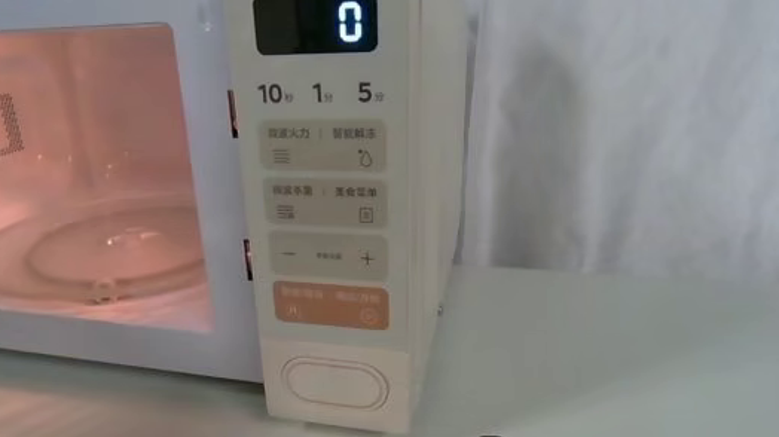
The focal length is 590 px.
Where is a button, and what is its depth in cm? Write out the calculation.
Pixel: (323, 381)
Edges: (281, 376), (388, 390)
Size in pixels = √((388 − 281)² + (390 − 376)²) = 108 px
Real size ≈ 5.8 cm
Distance = focal length × real size ÷ size in pixels = 590 × 5.8 ÷ 108 = 31.7 cm
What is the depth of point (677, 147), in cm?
53.1
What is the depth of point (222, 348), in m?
0.328
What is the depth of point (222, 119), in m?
0.268
